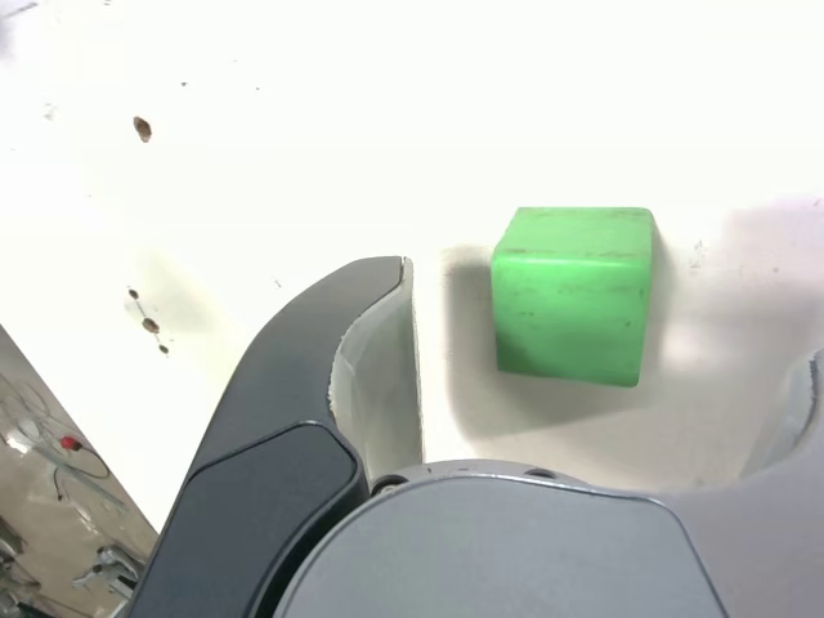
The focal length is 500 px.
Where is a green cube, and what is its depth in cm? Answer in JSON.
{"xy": [573, 295], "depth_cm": 12.8}
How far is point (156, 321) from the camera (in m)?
0.277
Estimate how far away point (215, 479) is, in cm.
6.9
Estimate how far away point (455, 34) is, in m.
0.145
